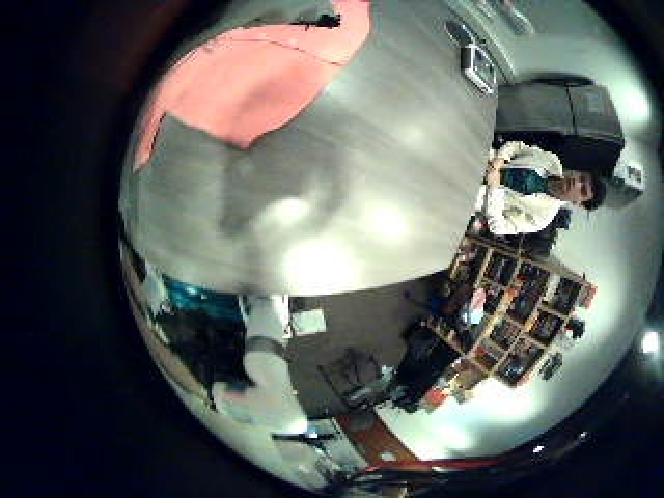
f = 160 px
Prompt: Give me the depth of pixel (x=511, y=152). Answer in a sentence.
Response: Along the camera's viewing axis, pixel (x=511, y=152) is 820 mm out.

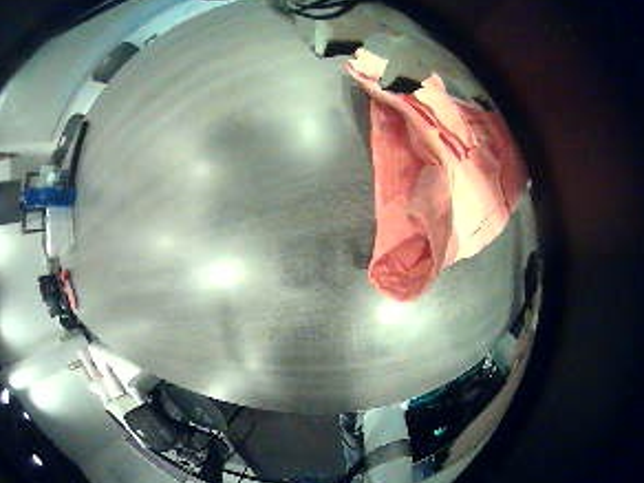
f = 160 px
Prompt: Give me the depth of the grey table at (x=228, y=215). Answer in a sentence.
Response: Along the camera's viewing axis, the grey table at (x=228, y=215) is 171 mm out.

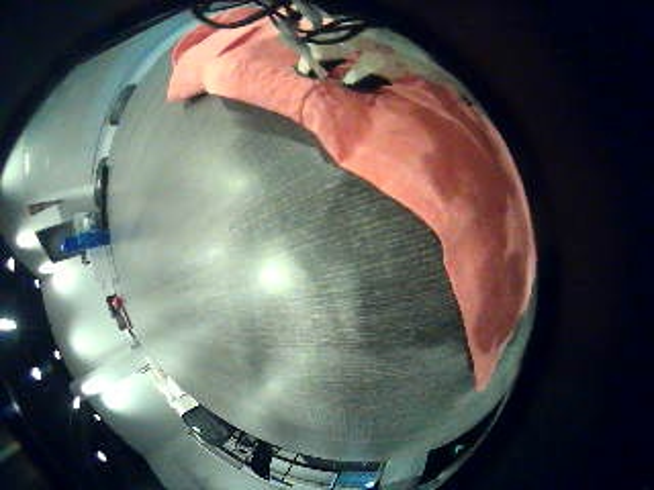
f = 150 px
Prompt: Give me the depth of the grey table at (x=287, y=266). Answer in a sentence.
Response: Along the camera's viewing axis, the grey table at (x=287, y=266) is 74 mm out.

